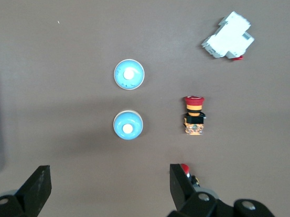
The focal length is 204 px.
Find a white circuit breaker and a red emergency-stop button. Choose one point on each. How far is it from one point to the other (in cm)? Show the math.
White circuit breaker: at (228, 36), depth ≈ 37.7 cm
Red emergency-stop button: at (194, 115), depth ≈ 40.6 cm
Difference in the image plane ≈ 16.2 cm
Depth difference = 40.6 - 37.7 = 2.9 cm
Distance = sqrt(difference in the image plane^2 + depth difference^2) = sqrt(16.2^2 + 2.9^2) = 16.5 cm
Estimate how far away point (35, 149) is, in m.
0.466
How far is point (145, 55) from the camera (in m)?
0.428
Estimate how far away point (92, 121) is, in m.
0.451
